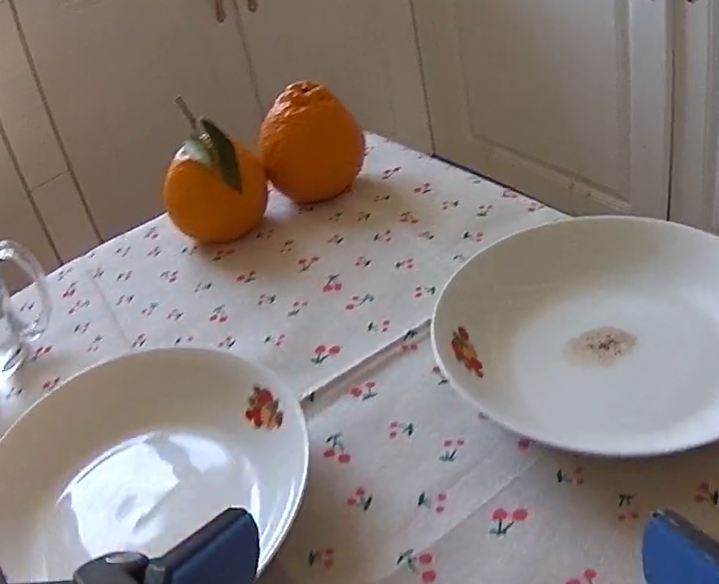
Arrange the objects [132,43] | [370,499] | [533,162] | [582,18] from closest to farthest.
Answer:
[370,499] < [582,18] < [132,43] < [533,162]

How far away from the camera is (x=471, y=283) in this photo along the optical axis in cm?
35.7

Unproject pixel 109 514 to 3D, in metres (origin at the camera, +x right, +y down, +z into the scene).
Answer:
(-0.126, 0.105, 0.309)

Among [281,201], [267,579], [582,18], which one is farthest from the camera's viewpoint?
[582,18]

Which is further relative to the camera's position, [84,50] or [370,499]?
[84,50]

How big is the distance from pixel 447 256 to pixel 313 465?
17.4cm

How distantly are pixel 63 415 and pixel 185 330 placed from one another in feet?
0.354

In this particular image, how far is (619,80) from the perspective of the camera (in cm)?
98.5

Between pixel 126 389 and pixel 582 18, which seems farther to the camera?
pixel 582 18

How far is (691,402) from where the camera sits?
28.4cm

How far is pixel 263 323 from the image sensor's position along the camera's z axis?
1.355ft

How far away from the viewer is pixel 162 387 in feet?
1.141

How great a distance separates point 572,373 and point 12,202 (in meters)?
1.051

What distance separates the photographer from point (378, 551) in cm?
26.6

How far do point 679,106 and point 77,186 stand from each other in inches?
39.14

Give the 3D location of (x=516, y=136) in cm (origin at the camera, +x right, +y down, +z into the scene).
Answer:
(29.6, -30.5, 127.8)

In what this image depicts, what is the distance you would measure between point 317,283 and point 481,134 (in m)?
1.025

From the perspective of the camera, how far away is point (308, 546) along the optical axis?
275 millimetres

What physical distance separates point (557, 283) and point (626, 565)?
175 millimetres

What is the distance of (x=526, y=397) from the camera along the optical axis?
31.7 cm

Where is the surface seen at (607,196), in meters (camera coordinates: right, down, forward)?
(0.430, -0.175, 1.140)

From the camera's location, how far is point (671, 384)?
297 millimetres

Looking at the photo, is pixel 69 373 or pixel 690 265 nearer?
pixel 690 265
